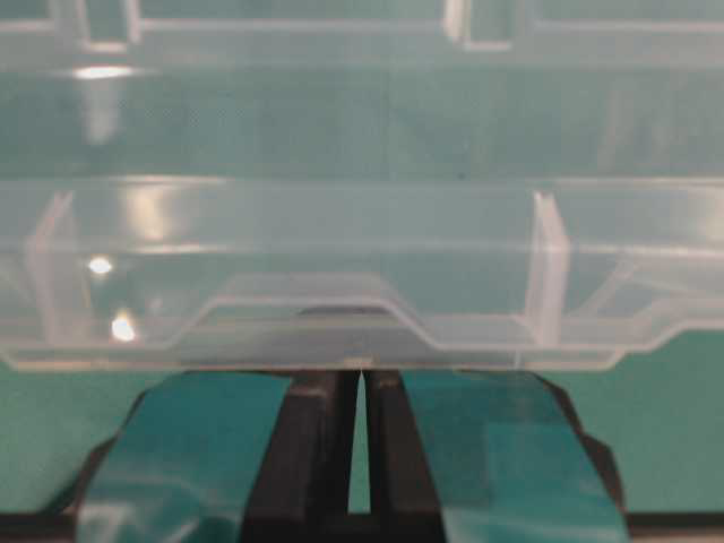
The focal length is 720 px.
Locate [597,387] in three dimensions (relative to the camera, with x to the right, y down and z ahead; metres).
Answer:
(0.108, 0.053, 0.313)

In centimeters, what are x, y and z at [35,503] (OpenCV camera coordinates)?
(-16.0, 12.1, 36.6)

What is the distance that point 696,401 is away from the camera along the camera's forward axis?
0.31 metres

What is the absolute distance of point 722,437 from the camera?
31.7 centimetres

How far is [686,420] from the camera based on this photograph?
31.6 centimetres

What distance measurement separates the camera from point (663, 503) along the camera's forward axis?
1.099ft

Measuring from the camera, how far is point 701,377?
0.30m

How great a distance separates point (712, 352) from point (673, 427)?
0.04 meters

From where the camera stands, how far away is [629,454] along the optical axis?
32.5cm

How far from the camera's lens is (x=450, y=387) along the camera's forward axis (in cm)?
8.8

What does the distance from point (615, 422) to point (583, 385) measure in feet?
0.08

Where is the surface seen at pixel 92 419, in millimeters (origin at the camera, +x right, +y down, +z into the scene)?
(-122, 72, 339)

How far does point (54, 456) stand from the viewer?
1.156 feet

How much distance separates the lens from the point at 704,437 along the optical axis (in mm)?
318
